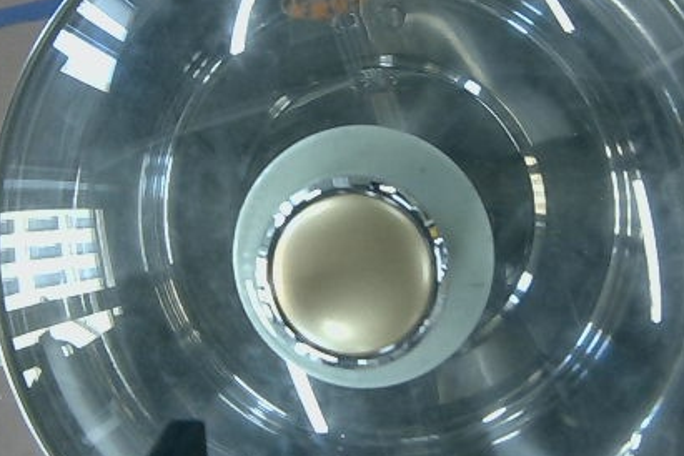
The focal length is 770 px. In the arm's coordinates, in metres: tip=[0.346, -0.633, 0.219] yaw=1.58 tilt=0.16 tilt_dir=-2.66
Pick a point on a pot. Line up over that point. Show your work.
Pot: pixel (380, 175)
Spot straight below the gripper: (436, 383)
Offset right in the image ≈ -0.014 m
Offset up in the image ≈ 0.053 m
Image right, in the arm's axes = (cos(yaw), sin(yaw)) = (cos(1.58), sin(1.58)) = (-0.009, 1.000)
Image up, in the arm's axes = (-sin(yaw), cos(yaw)) = (-1.000, -0.009)
Move = offset right × image right + offset up × image up = -0.014 × (-0.009, 1.000) + 0.053 × (-1.000, -0.009) = (-0.053, -0.014) m
Goal = tip + move = (0.346, -0.633) + (-0.053, -0.014) = (0.293, -0.647) m
Distance to move = √((-0.053)² + (-0.014)²) = 0.055 m
Lined up before the move (within 0.02 m)? 0.055 ≥ 0.02, so no
